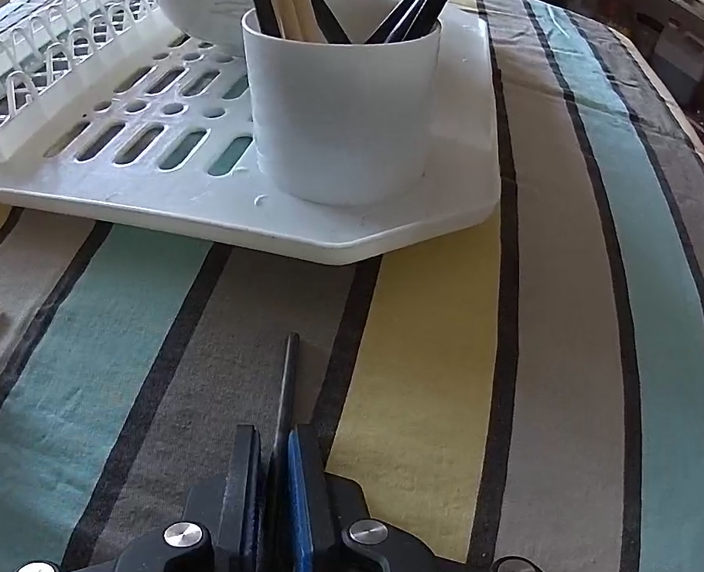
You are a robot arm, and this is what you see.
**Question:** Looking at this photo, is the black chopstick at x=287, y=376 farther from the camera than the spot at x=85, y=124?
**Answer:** nope

